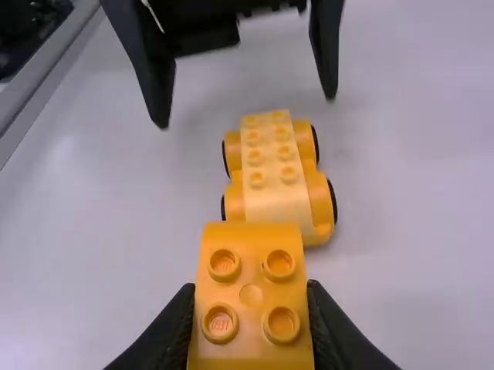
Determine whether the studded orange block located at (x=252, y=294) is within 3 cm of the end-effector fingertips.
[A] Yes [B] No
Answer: A
